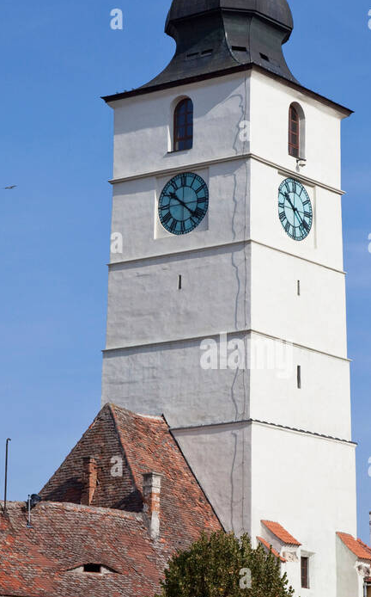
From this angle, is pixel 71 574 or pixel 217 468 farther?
pixel 217 468

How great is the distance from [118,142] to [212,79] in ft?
15.3

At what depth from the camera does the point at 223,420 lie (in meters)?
52.7

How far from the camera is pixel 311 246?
57.4 m

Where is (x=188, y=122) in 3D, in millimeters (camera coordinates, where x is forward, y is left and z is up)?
(57451, -118, 6382)

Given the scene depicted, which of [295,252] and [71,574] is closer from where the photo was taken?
[71,574]

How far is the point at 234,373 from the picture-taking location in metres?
52.8

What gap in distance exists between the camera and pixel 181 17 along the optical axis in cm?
5833

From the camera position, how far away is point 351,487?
5606cm

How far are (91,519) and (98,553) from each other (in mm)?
1987

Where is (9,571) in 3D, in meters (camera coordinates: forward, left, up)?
(41.87, 4.73, -7.33)

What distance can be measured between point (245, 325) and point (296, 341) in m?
2.77

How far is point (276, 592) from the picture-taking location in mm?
38130

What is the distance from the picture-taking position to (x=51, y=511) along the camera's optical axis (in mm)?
46389

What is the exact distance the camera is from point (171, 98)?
5772 cm

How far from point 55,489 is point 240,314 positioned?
341 inches

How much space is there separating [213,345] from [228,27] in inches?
476

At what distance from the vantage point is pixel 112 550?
151 feet

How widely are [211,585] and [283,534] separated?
46.5 feet

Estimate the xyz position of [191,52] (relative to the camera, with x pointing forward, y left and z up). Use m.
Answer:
(58.14, -0.22, 8.99)

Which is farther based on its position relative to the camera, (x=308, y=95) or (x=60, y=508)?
(x=308, y=95)
